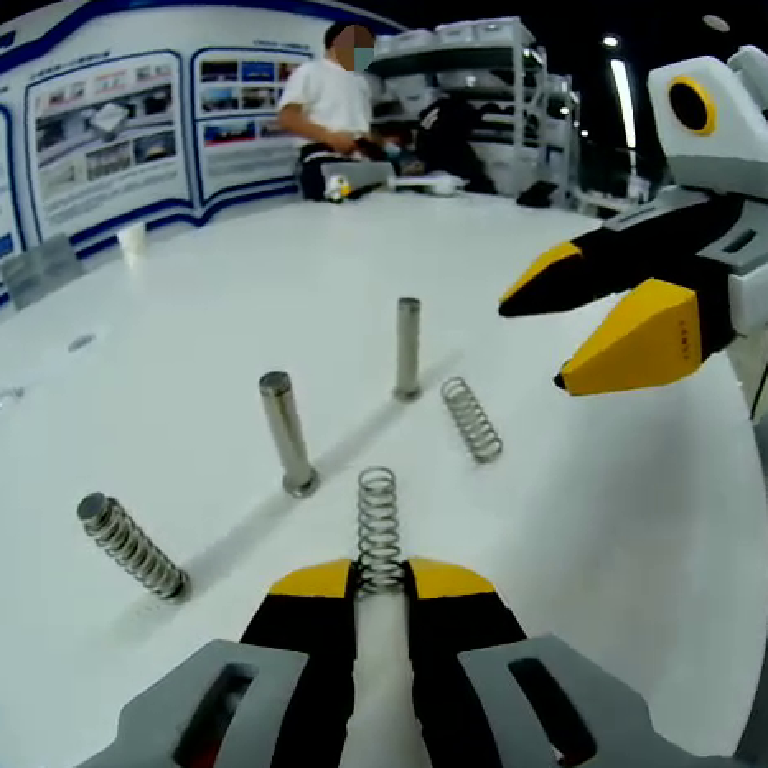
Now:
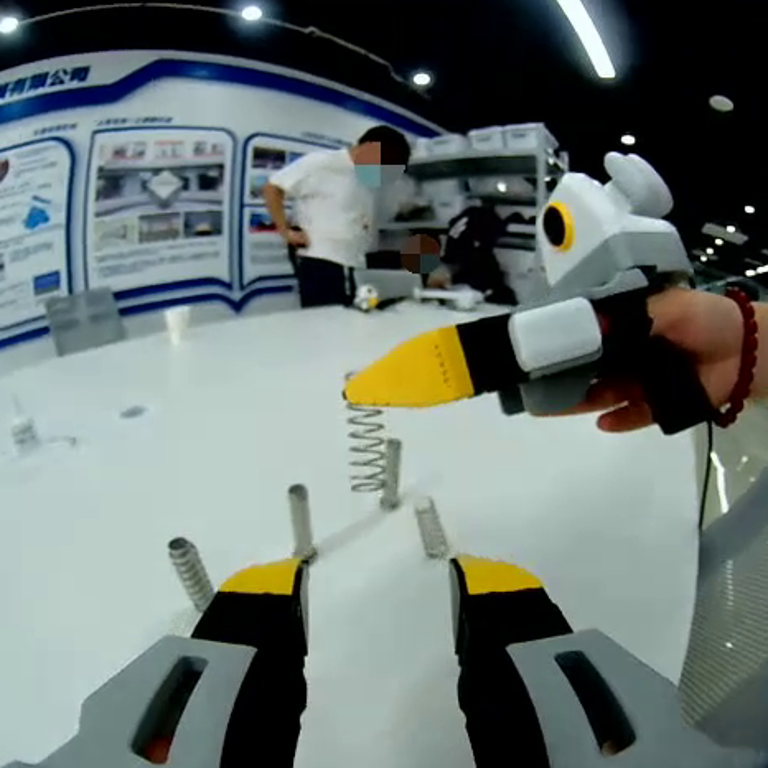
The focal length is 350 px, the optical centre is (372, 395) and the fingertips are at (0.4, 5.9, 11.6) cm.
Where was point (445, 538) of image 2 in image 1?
[494, 431]
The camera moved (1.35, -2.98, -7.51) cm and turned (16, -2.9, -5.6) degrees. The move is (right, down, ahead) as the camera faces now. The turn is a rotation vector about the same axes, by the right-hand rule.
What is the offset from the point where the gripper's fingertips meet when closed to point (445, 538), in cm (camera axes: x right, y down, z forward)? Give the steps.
Match in image 1: (494, 431)
Lens distortion: small
Without the rotation = (494, 431) rotated by (-16, 2.9, 5.6) degrees = (515, 552)
Disparity in x = 515 - 445 = 70 px
Pixels from centre = 515 - 372 = 143 px
Depth = (focal length × move right - pixels from centre × move ahead) / disparity = (350 × 1.35 - 143 × (-7.51)) / 70 = (472.5 - (-1073.93)) / 70 = 1546.43 / 70 = 22.1 cm
Right of the camera ≈ 5.0 cm
Down from the camera ≈ 9.7 cm
From the fingertips = (right, down, depth) - fingertips = (5.0, 9.7, 22.1) - (0.4, 5.9, 11.6) = (4.6, 3.8, 10.5) cm
Between the fingers? no
